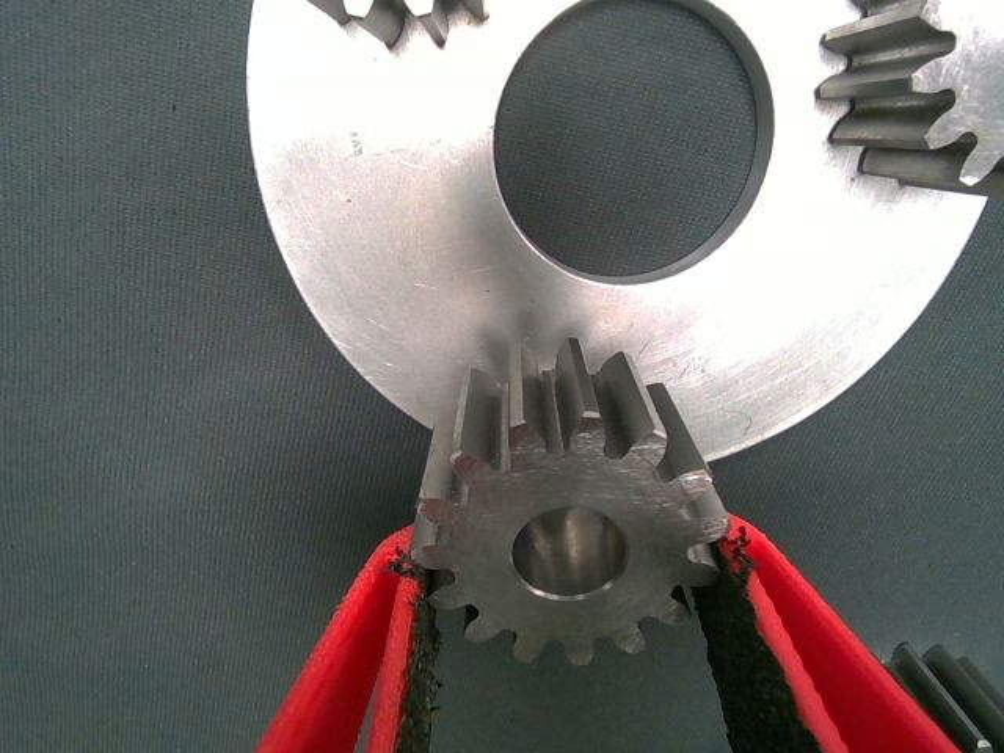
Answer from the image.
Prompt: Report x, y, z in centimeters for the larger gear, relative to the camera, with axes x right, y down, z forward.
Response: (0.3, 1.0, 7.4)

